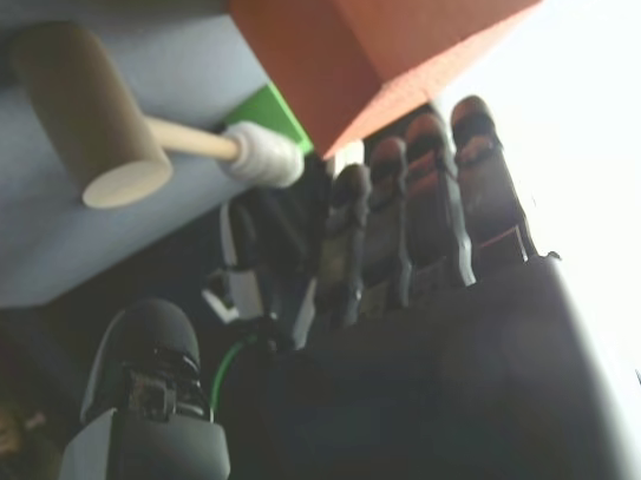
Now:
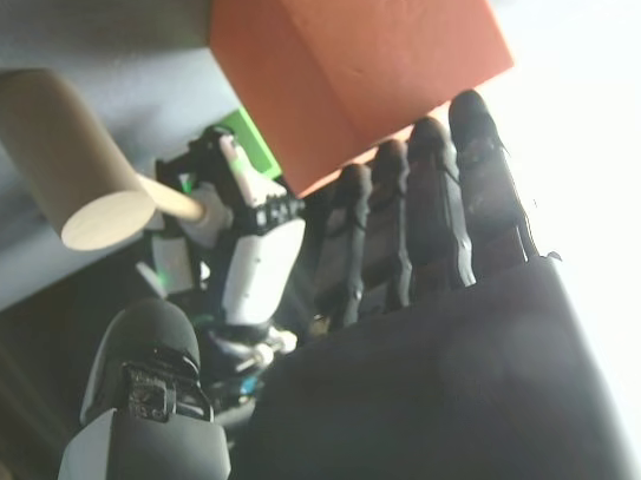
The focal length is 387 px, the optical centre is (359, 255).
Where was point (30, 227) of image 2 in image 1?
[73, 210]
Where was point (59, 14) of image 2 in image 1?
out of view
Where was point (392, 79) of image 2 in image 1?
[412, 13]
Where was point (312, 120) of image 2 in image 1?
[332, 66]
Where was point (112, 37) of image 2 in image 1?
[135, 0]
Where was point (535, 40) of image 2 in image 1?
[566, 1]
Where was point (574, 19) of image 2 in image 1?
out of view
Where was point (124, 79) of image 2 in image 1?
[150, 48]
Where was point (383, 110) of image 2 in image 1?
[403, 44]
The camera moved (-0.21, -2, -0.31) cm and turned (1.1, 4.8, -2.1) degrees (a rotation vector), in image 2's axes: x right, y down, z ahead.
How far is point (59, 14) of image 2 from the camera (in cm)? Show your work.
Same point in image 1: out of view, so can't triangulate
Depth by eye ≈ 14.4 cm
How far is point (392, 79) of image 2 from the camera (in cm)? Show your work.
Same point in image 1: (412, 13)
Lens distortion: small
Corrected for the turn = (412, 13) rotated by (-1.1, -4.8, 2.1) degrees = (387, 27)
Parallax in y = 27 - 79 = -52 px
Pixels from centre = 27 - 255 = -228 px
Depth = (focal length * move down - pixels from centre * move ahead) / parallax = (387 * (-2) - (-228) * (-0.31)) / (-52) = (-774 - 70.68) / (-52) = -844.68 / (-52) = 16.2 cm
